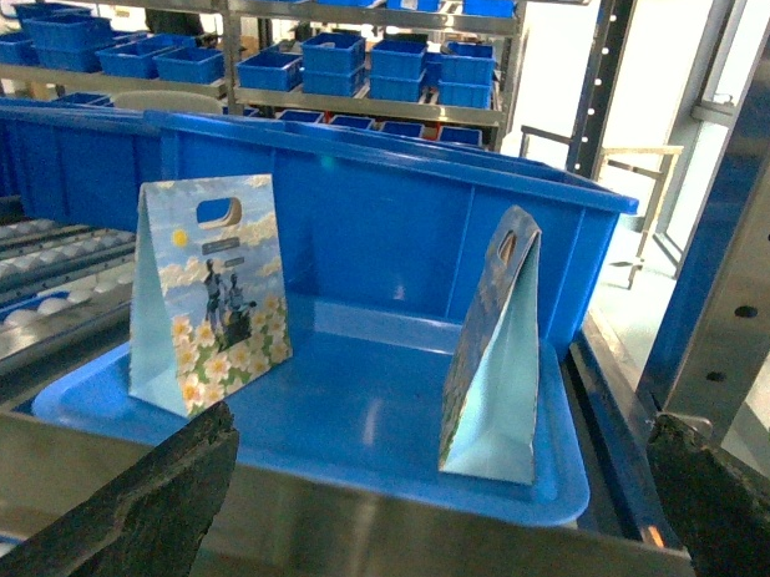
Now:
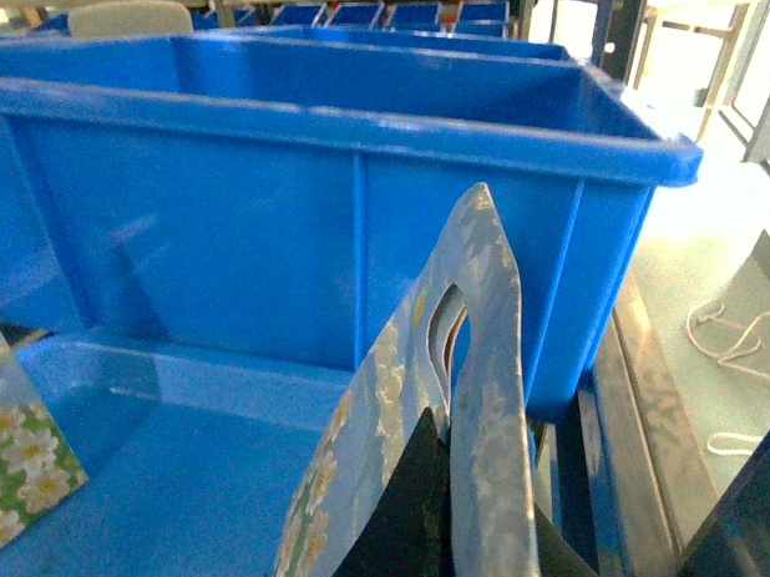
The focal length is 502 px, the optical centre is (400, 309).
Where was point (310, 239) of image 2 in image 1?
[435, 232]
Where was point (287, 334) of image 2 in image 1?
[405, 292]
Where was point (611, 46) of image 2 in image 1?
[578, 166]
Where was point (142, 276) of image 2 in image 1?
[319, 249]
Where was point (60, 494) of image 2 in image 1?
[283, 357]
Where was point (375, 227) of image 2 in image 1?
[474, 227]
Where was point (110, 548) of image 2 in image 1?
[319, 383]
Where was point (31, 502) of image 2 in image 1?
[273, 356]
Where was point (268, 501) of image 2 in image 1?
[401, 375]
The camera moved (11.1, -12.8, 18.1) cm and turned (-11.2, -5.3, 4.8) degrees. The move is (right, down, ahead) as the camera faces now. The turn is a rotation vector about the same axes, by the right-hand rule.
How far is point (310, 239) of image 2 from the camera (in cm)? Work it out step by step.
Same point in image 1: (435, 232)
Lens distortion: small
With the camera's turn undone = (435, 232) rotated by (11.2, 5.3, -4.8) degrees = (474, 121)
Disparity in x = 474 − 310 = 164 px
Pixels from centre = 474 − 400 = 74 px
Depth = (focal length × move right − pixels from centre × move ahead) ÷ disparity = (502 × 11.1 − 74 × 18.1) ÷ 164 = (5572.2 − 1339.4) ÷ 164 = 4232.8 ÷ 164 = 25.8 cm
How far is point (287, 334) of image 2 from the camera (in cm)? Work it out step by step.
Same point in image 1: (405, 292)
Lens distortion: small
With the camera's turn undone = (405, 292) rotated by (11.2, 5.3, -4.8) degrees = (447, 189)
Disparity in x = 447 − 287 = 160 px
Pixels from centre = 447 − 400 = 47 px
Depth = (focal length × move right − pixels from centre × move ahead) ÷ disparity = (502 × 11.1 − 47 × 18.1) ÷ 160 = (5572.2 − 850.7) ÷ 160 = 4721.5 ÷ 160 = 29.5 cm
